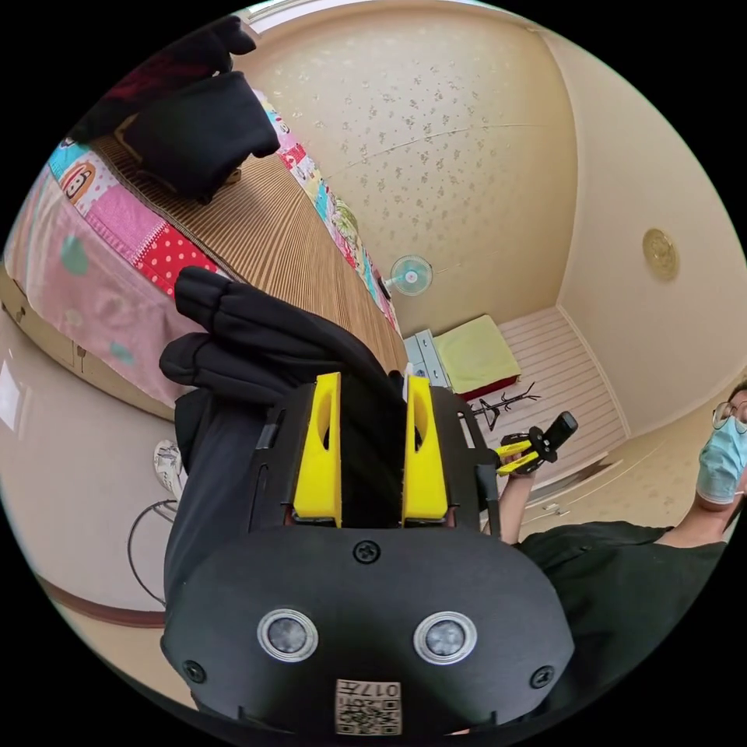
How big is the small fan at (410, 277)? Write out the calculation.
True size ≈ 37.7 cm
Edges: (392, 267), (428, 287)
Size in the image = √((428 − 392)² + (287 − 267)²) = 41 px
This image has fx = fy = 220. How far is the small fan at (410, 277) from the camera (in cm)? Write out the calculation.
Depth = focal length × true size / size in the image = 220 × 37.7 / 41 = 202.3 cm
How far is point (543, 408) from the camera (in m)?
2.375
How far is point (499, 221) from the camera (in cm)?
164.7
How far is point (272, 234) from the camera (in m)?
0.463
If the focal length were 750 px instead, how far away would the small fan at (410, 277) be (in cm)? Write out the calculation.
Depth = focal length × true size / size in the image = 750 × 37.7 / 41 = 689.6 cm
